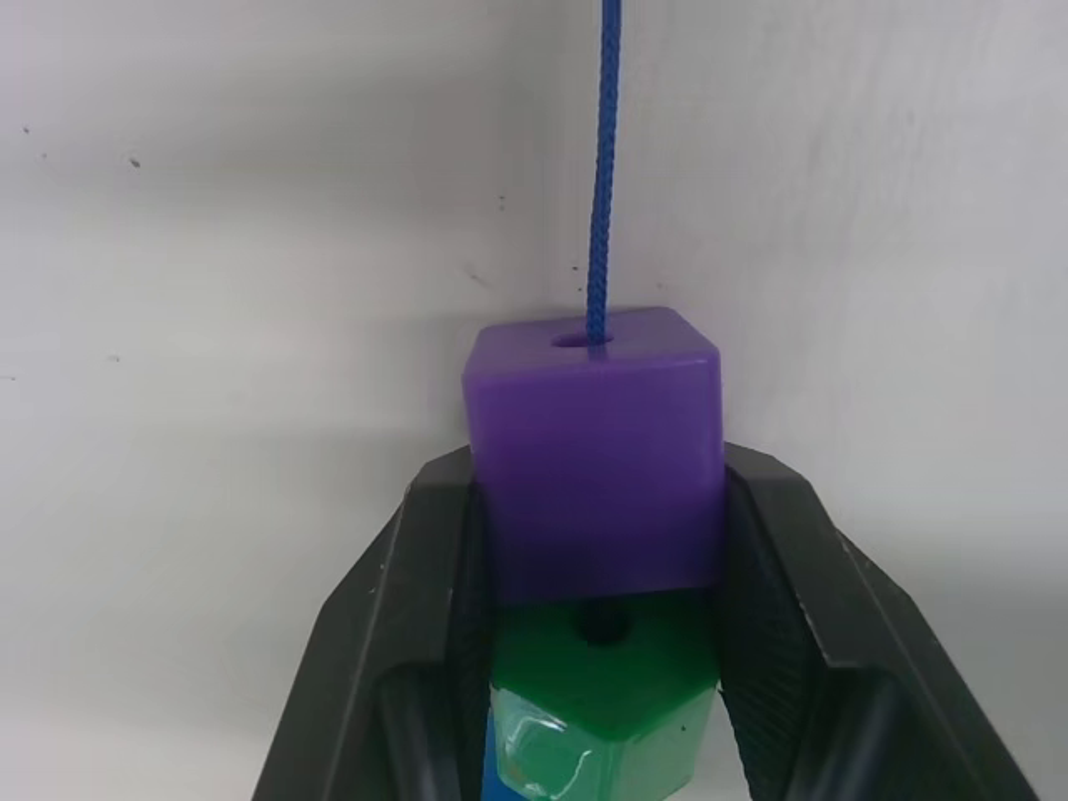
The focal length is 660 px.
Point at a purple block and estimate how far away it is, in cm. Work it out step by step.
Position in the image: (594, 441)
Edge pixels: (476, 467), (721, 443)
Size in the image = sqrt((721 - 476)^2 + (467 - 443)^2) = 246 px
Actual size ≈ 2.7 cm
Distance from the camera = focal length * actual size / size in the image = 660 * 2.7 / 246 = 7.2 cm
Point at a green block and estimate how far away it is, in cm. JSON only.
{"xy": [603, 683], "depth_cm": 8.1}
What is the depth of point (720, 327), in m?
0.093
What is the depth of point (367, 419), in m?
0.103
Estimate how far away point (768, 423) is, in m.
0.097
